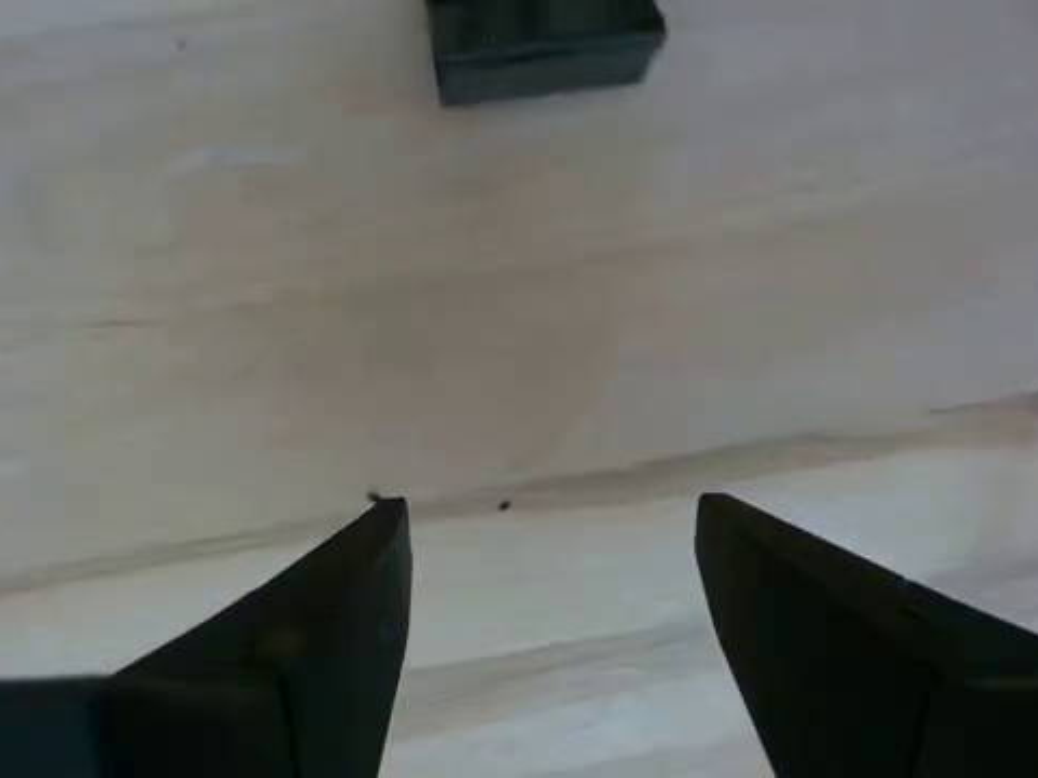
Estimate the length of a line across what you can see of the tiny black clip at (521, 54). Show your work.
Physical size ≈ 3.4 cm
Endpoints: (431, 54), (656, 54)
Apparent size = 656 - 431 = 225 px
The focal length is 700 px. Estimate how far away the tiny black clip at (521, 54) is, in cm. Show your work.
Distance from the camera = focal length × physical size / apparent size = 700 × 3.4 / 225 = 10.6 cm
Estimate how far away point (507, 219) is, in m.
0.120
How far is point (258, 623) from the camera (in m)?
0.067
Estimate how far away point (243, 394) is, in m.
0.128
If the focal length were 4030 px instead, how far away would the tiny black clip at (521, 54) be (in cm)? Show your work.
Distance from the camera = focal length × physical size / apparent size = 4030 × 3.4 / 225 = 60.9 cm
